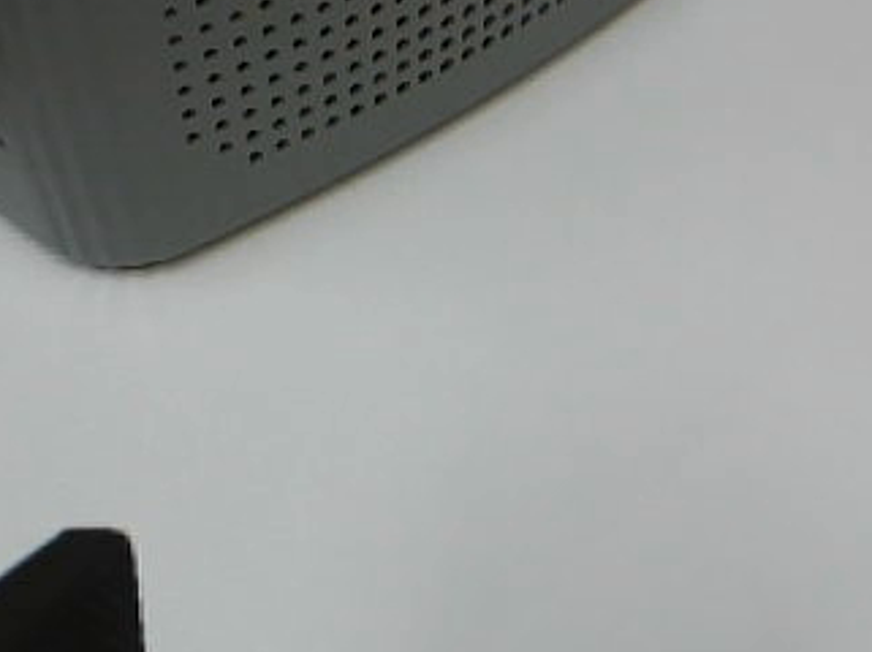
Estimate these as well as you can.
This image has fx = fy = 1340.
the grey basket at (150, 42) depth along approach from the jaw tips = 298 mm
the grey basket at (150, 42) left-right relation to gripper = left
